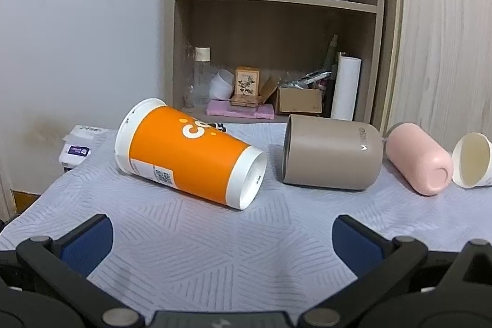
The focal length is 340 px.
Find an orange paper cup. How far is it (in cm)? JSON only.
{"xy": [162, 145], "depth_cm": 32.7}
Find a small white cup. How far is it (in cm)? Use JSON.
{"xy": [479, 162], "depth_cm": 35.3}
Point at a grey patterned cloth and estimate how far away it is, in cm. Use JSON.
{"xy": [182, 251], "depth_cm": 26.3}
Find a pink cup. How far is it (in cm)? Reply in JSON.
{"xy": [425, 164], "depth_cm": 34.4}
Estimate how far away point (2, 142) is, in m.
1.305
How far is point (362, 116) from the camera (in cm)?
80.7
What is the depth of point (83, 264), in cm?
11.2
